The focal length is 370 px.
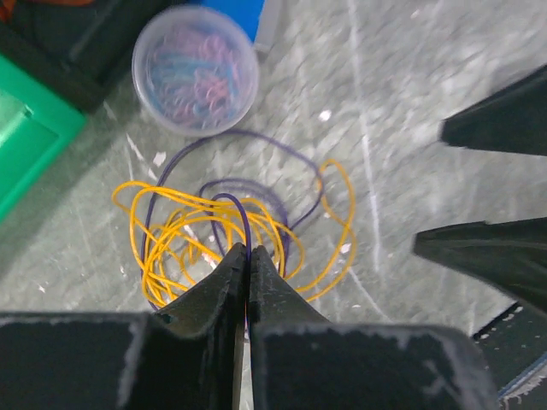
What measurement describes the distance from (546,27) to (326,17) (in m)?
0.184

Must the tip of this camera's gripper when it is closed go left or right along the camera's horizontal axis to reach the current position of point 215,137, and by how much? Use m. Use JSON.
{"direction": "left", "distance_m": 0.027}

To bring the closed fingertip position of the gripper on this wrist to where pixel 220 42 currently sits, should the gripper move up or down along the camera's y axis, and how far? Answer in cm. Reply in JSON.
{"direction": "up", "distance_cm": 9.8}

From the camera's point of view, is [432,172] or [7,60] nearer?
[7,60]

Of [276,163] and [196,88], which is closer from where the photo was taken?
[196,88]

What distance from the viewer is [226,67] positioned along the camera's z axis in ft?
0.607

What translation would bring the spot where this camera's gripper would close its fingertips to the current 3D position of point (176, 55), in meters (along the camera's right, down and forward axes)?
(-0.038, -0.092, 0.031)

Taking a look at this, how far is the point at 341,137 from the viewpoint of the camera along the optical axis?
0.256 metres

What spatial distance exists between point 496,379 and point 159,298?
297 millimetres

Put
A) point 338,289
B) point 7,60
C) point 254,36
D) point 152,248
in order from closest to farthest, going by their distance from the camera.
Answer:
point 7,60, point 254,36, point 152,248, point 338,289

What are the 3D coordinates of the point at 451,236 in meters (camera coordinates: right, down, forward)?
(0.063, 0.011, 0.130)

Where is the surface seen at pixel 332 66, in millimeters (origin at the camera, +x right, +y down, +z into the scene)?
(39, -93, 247)

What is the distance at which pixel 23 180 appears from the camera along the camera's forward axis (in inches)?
7.02

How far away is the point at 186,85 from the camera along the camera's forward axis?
0.186m

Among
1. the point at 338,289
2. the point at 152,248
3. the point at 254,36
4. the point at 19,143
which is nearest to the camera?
the point at 19,143

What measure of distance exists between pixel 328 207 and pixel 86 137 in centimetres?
16.1

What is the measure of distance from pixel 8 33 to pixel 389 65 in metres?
0.220

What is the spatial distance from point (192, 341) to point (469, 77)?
0.303 m

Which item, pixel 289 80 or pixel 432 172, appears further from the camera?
pixel 432 172

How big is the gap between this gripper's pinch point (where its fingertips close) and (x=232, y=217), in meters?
0.095

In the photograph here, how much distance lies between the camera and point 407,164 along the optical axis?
27.3cm

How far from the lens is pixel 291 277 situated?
0.853ft

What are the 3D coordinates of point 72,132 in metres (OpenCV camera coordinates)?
(-0.101, -0.036, 0.183)

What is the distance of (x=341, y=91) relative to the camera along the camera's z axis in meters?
0.251

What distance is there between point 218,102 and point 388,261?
17.6 centimetres

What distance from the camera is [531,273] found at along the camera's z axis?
0.415 ft

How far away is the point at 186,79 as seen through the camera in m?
0.186
